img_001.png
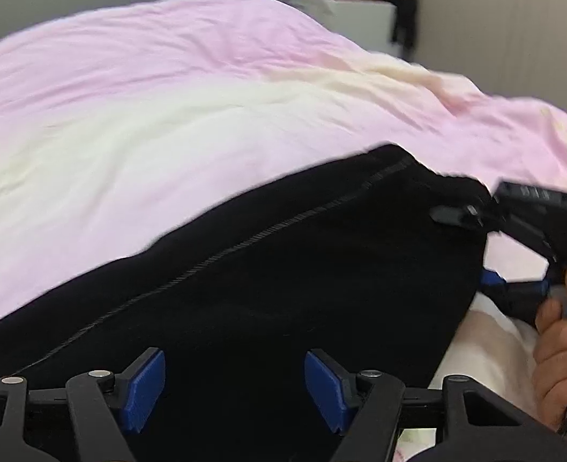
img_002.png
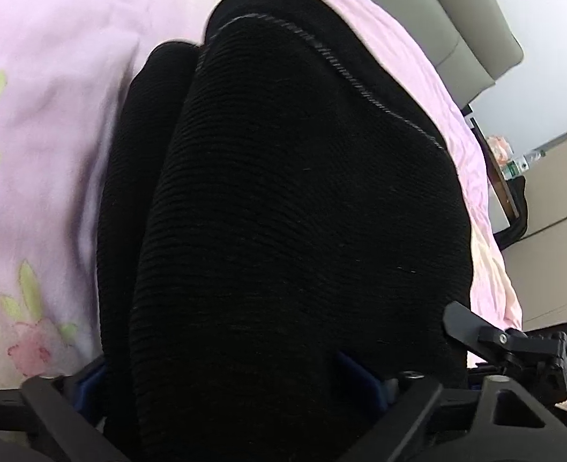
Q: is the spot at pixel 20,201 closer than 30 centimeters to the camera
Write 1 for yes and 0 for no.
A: 1
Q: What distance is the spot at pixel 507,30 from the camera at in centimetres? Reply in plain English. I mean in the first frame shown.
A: I'd say 124.1 centimeters.
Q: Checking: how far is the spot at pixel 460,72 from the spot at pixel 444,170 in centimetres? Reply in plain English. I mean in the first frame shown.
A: ~129.5 centimeters
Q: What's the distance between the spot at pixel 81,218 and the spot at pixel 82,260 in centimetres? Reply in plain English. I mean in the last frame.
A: Roughly 1.8 centimeters in a straight line.
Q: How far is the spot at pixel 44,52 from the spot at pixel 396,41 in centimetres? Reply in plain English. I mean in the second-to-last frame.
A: Straight line: 140.4 centimeters.
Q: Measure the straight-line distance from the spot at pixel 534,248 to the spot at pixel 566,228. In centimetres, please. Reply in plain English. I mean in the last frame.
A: I'd say 22.1 centimeters.
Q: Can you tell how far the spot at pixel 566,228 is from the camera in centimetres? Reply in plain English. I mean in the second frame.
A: Around 175.7 centimeters.
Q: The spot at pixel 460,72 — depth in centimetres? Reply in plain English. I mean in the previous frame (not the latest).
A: Close to 148.5 centimeters.
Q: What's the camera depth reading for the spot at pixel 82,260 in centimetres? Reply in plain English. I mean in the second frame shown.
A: Maybe 14.2 centimeters.
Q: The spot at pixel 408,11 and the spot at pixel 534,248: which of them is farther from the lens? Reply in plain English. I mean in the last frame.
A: The spot at pixel 534,248, I'd say.
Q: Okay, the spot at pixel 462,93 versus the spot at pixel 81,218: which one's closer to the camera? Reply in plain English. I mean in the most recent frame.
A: The spot at pixel 81,218 is nearer the lens.
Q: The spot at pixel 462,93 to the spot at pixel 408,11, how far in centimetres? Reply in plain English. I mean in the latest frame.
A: My estimate is 46.0 centimeters.
